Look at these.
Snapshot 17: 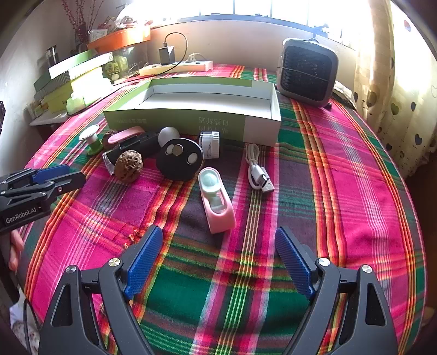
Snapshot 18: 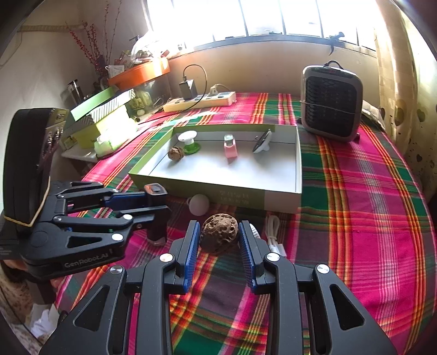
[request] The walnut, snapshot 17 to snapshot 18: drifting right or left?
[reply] Right.
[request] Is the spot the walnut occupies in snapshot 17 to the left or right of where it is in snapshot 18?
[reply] Left.
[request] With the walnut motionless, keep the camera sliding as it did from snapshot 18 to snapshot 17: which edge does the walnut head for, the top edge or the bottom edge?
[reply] The top edge.
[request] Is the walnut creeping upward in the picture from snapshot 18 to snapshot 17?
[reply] Yes.
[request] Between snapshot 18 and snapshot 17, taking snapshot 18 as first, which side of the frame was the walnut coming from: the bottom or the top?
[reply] The bottom.
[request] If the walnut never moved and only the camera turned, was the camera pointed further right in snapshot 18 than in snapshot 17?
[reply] No.
